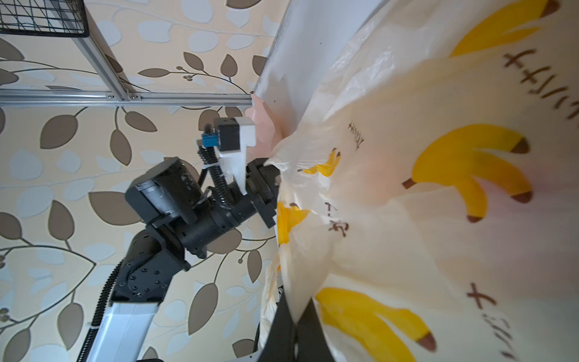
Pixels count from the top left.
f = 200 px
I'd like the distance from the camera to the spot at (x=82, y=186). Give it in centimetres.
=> 64.6 cm
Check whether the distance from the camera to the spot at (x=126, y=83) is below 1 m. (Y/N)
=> Y
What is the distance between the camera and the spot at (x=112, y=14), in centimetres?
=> 43.1 cm
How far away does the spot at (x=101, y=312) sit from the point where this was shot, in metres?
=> 0.284 m
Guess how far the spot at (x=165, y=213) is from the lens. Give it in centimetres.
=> 27.5 cm
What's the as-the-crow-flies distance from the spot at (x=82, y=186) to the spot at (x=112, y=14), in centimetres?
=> 50.0 cm
